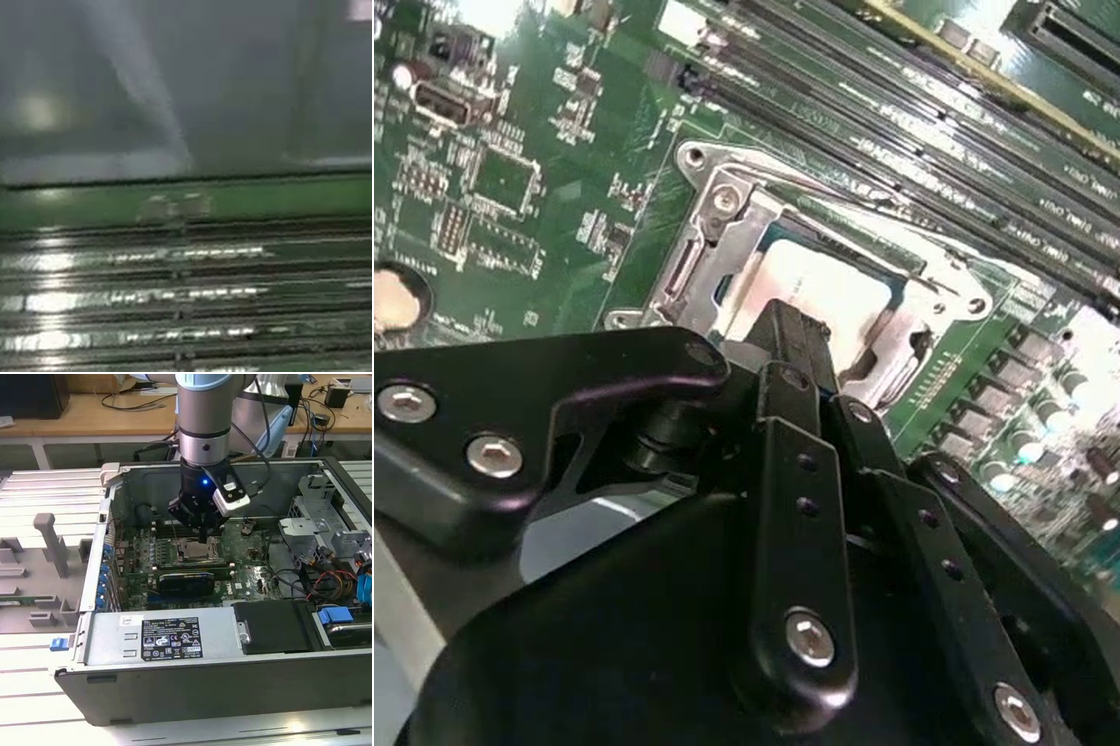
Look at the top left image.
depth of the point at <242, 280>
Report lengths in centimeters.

19.2 centimetres

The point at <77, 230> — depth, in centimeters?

19.8 centimetres

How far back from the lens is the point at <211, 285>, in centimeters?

19.2 centimetres

